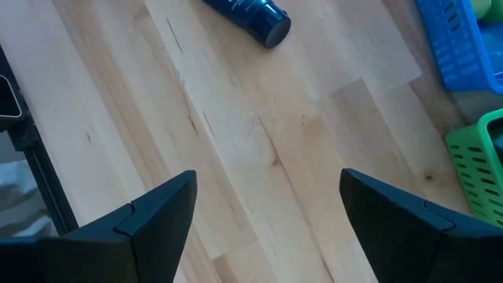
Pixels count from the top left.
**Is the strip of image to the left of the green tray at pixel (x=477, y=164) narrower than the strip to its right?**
no

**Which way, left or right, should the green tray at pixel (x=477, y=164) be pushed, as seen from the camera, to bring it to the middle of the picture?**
left

